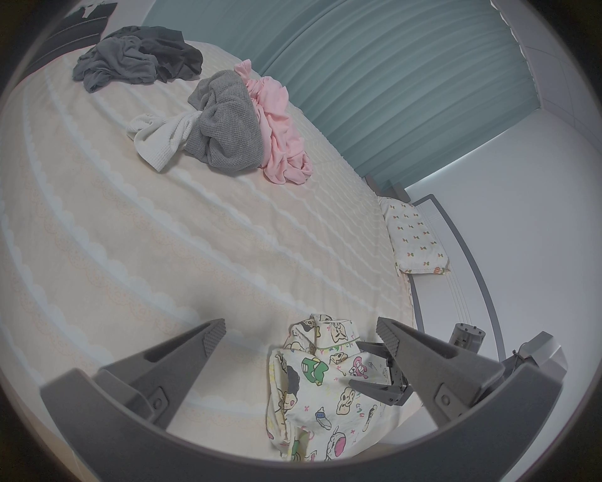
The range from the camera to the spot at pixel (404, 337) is 64 millimetres.
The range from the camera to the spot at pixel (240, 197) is 257 millimetres.
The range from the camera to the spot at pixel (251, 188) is 284 millimetres.
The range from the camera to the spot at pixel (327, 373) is 187 millimetres.
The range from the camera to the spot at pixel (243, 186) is 270 millimetres.
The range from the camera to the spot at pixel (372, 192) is 1183 millimetres.
